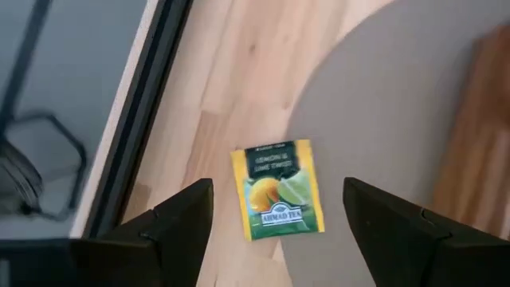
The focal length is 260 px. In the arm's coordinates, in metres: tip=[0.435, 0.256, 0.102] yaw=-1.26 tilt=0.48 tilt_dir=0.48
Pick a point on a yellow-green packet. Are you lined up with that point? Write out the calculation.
Yellow-green packet: pixel (273, 167)
Where the gripper would land: (281, 185)
Offset right in the image ≈ -0.006 m
Offset up in the image ≈ 0.014 m
Image right, in the arm's axes = (cos(yaw), sin(yaw)) = (cos(-1.26), sin(-1.26)) = (0.306, -0.952)
Image up, in the arm's axes = (-sin(yaw), cos(yaw)) = (0.952, 0.306)
Move = offset right * image right + offset up * image up = -0.006 * (0.306, -0.952) + 0.014 * (0.952, 0.306) = (0.011, 0.010) m
Goal = tip + move = (0.435, 0.256) + (0.011, 0.010) = (0.446, 0.266) m
Distance to move = sqrt(0.011^2 + 0.010^2) = 0.015 m
Lined up (within 0.02 m)? 0.015 < 0.02, so yes
